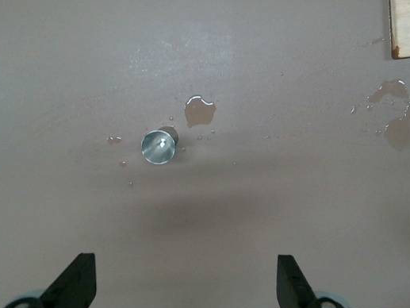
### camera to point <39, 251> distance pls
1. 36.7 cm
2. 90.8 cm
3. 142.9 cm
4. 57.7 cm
4. 57.7 cm

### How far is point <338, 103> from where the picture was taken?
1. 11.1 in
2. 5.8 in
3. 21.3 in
3. 21.3 in

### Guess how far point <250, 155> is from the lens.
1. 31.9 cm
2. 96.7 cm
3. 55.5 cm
3. 55.5 cm

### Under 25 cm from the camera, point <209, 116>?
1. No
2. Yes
1. No

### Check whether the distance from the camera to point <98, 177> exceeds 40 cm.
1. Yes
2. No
1. Yes

